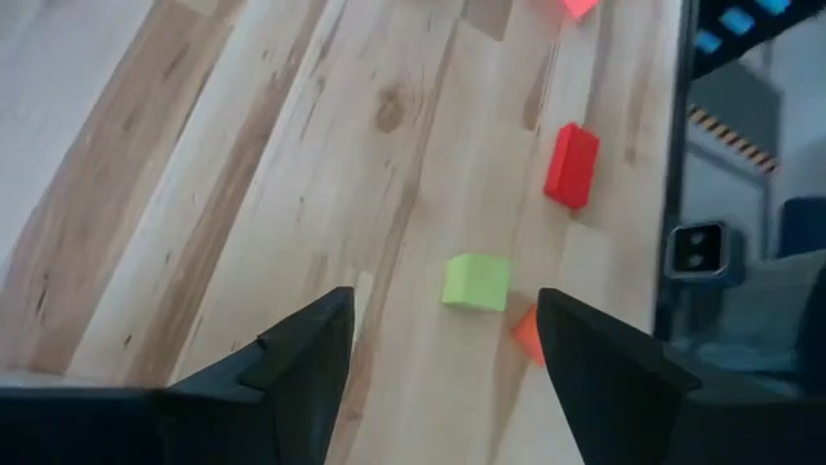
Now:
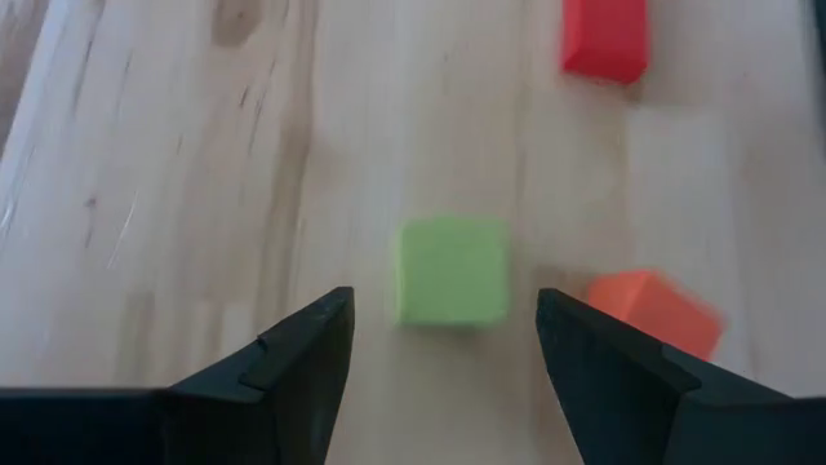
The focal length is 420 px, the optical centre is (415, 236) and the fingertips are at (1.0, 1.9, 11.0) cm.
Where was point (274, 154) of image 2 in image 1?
[398, 197]
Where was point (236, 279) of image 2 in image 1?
[369, 259]
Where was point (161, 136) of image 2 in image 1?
[342, 172]
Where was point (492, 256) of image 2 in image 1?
[500, 279]
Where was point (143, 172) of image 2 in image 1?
[330, 189]
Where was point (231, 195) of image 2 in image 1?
[373, 214]
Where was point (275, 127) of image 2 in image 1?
[401, 182]
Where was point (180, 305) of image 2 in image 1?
[339, 266]
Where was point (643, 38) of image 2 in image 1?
[587, 191]
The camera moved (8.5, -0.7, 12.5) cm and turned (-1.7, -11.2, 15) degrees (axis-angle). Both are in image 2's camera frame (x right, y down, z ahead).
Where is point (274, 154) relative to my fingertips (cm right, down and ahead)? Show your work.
In image 1: (398, 197)
Lens distortion: small
Without the rotation = (398, 197) rotated by (1.7, 11.2, -15) degrees = (468, 179)
Parallax in x = 468 - 274 = 194 px
Pixels from centre = 468 - 415 = 53 px
Depth = (focal length · move right - pixels from centre · move ahead) / parallax = (420 · 8.5 - 53 · 12.5) / 194 = (3570 - 662.5) / 194 = 2907.5 / 194 = 15.0 cm
Right of the camera = (x - centre x) · depth / focal length = (274 - 415) · 15.0 / 420 = -5.0 cm
Down from the camera = (y - centre y) · depth / focal length = (154 - 236) · 15.0 / 420 = -2.9 cm
From the fingertips = (right, down, depth) - fingertips = (-5.0, -2.9, 15.0) - (1.0, 1.9, 11.0) = (-6.0, -4.8, 4.0) cm
Between the fingers? no
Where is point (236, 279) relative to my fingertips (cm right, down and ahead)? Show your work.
In image 1: (369, 259)
Lens distortion: small
Without the rotation = (369, 259) rotated by (1.7, 11.2, -15) degrees = (456, 247)
Parallax in x = 456 - 236 = 220 px
Pixels from centre = 456 - 415 = 41 px
Depth = (focal length · move right - pixels from centre · move ahead) / parallax = (420 · 8.5 - 41 · 12.5) / 220 = (3570 - 512.5) / 220 = 3057.5 / 220 = 13.9 cm
Right of the camera = (x - centre x) · depth / focal length = (236 - 415) · 13.9 / 420 = -5.9 cm
Down from the camera = (y - centre y) · depth / focal length = (279 - 236) · 13.9 / 420 = 1.4 cm
From the fingertips = (right, down, depth) - fingertips = (-5.9, 1.4, 13.9) - (1.0, 1.9, 11.0) = (-6.9, -0.5, 2.9) cm
Between the fingers? no
